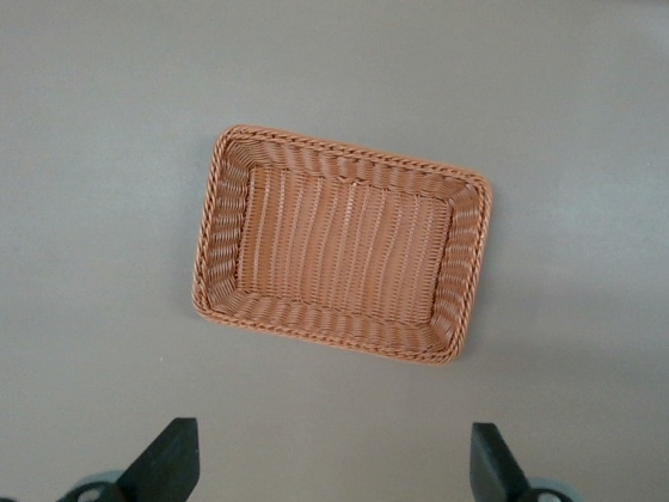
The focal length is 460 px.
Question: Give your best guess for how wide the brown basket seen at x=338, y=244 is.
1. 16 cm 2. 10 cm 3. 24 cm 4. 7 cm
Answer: 3

